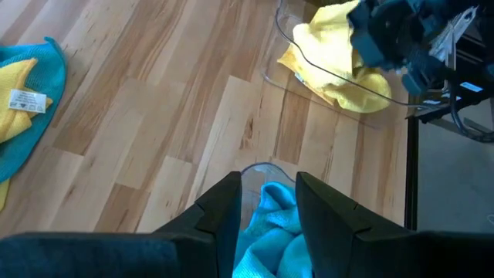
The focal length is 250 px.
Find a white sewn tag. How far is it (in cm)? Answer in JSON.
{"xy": [28, 101], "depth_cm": 26.5}
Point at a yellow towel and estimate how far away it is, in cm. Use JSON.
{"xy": [321, 37], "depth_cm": 34.7}
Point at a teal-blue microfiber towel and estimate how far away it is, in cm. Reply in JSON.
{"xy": [45, 81], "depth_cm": 30.0}
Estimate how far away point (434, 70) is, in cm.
30.4
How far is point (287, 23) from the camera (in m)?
0.428
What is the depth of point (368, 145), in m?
0.396
